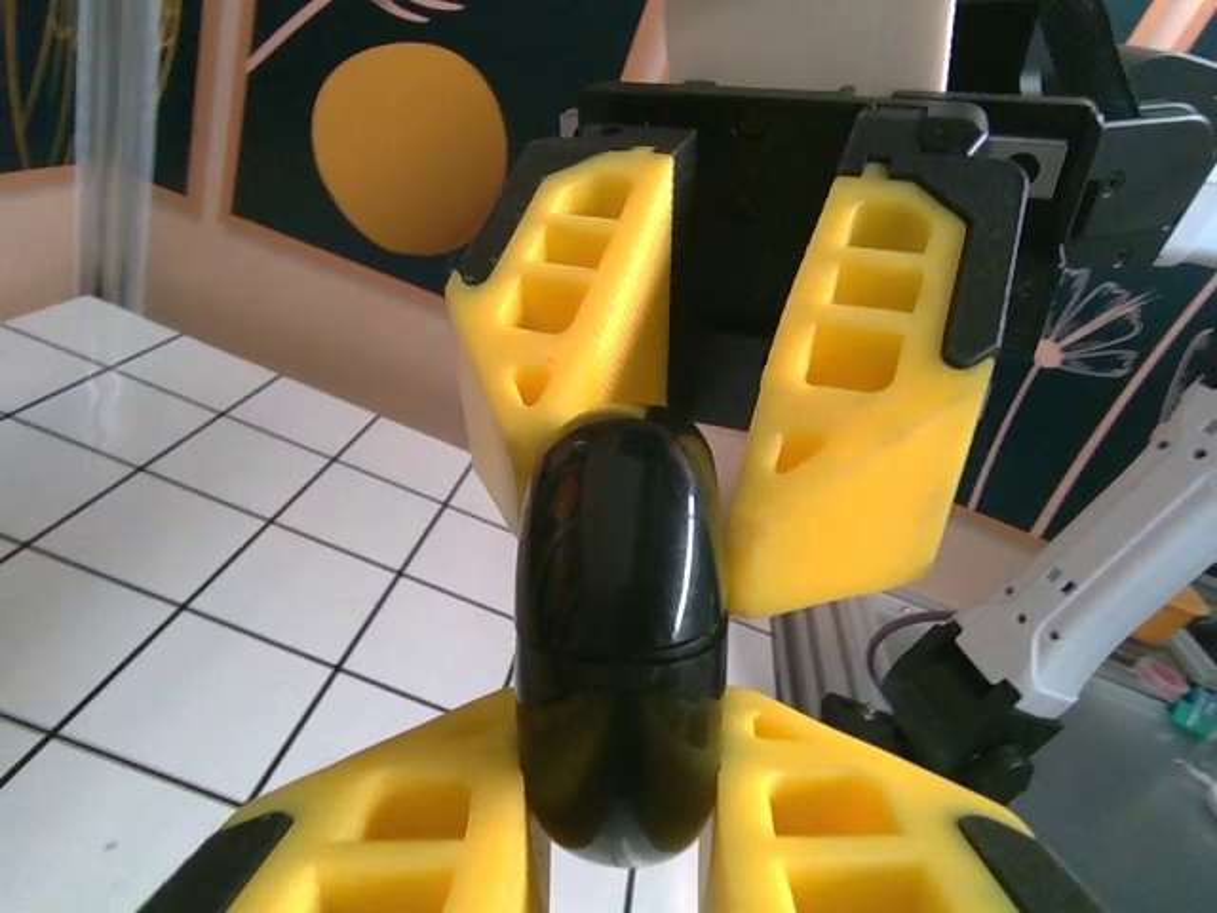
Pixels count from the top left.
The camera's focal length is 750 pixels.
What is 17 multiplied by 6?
It is 102
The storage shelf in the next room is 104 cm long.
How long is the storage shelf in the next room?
104 cm
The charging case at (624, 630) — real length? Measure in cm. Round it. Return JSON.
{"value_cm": 4}
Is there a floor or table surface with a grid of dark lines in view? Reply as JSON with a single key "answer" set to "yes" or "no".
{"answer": "yes"}
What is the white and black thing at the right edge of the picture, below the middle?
Part of a robot arm
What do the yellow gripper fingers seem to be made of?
They seem to be made of molded or printed plastic or rubber.
